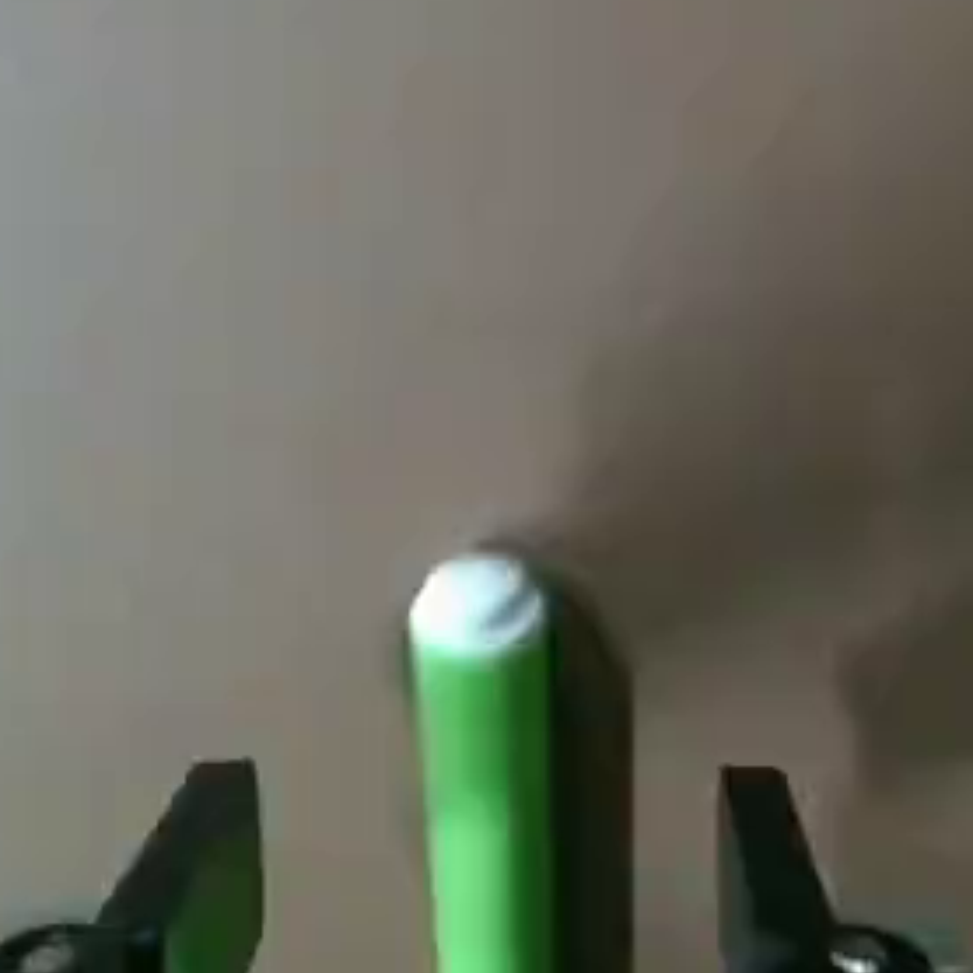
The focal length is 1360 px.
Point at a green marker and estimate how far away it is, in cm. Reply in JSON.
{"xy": [481, 607], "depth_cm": 15.4}
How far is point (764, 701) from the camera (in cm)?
16.7
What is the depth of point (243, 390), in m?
0.156
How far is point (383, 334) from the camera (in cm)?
15.2
